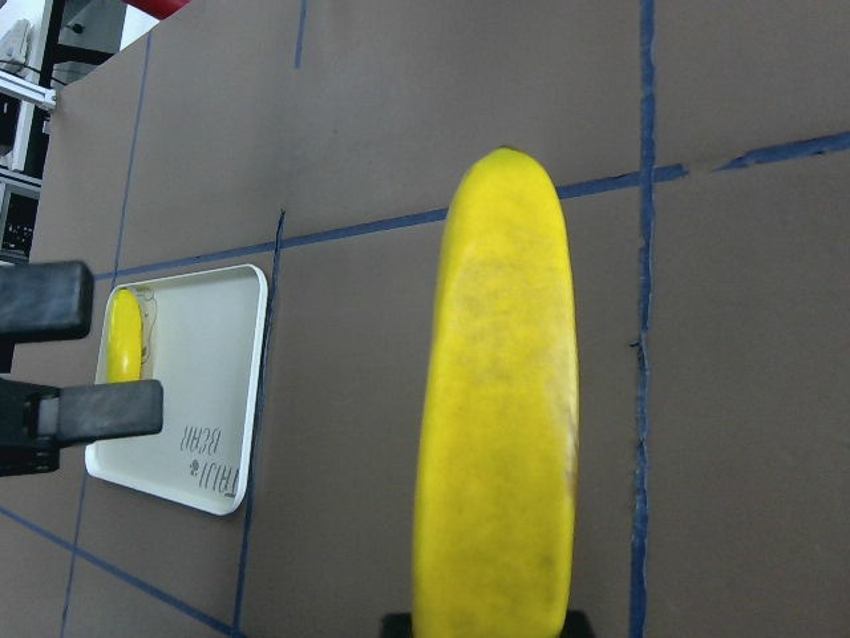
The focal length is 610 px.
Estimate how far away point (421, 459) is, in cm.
14.1
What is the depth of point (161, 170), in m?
0.873
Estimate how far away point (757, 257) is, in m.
0.356
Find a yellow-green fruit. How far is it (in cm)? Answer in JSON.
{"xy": [497, 459], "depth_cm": 13.4}
